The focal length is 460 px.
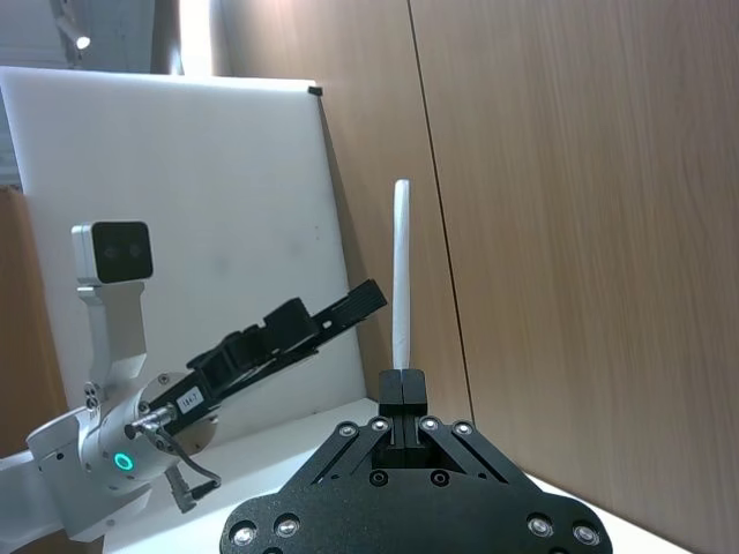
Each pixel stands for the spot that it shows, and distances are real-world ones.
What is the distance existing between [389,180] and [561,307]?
1.221 feet

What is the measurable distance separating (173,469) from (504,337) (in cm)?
42.8

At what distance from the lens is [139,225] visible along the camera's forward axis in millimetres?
311

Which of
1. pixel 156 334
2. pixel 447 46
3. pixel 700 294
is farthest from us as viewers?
pixel 156 334

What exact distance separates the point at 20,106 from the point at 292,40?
1.781 feet

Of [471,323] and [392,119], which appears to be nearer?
[471,323]

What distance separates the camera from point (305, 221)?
0.92 metres

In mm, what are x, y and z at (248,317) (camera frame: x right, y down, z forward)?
(-236, 78, 871)

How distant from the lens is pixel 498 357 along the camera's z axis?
61.2cm

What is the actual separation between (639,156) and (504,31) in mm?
217

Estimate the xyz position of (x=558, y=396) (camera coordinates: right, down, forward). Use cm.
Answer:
(22.0, 14.1, 53.3)

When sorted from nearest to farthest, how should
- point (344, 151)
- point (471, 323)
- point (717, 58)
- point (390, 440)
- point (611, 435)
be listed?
point (390, 440) < point (717, 58) < point (611, 435) < point (471, 323) < point (344, 151)

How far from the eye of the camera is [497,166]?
1.804ft

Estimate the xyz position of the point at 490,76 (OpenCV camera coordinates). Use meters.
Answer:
(0.140, -0.237, 0.533)

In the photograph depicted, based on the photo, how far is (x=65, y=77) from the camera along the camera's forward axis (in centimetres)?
73.9

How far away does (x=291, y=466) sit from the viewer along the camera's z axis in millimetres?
716

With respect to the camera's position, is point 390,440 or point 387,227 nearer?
point 390,440

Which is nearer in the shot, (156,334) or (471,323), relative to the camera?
(471,323)

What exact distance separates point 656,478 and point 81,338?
82.6 centimetres

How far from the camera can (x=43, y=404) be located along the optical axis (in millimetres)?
711

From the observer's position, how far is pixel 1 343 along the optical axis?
68.8 cm

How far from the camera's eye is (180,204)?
817mm

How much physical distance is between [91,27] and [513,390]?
351.2 cm
